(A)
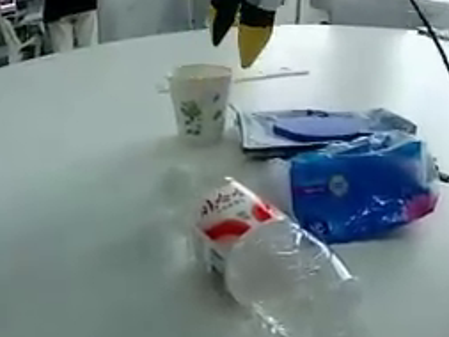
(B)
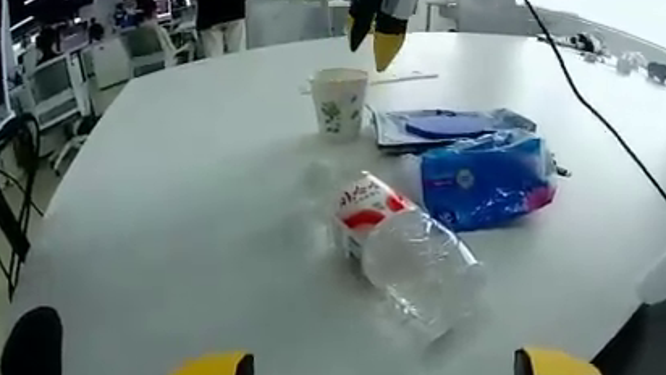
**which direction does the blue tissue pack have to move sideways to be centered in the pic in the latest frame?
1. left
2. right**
1. left

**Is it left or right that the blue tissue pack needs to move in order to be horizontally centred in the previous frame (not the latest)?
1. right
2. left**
2. left

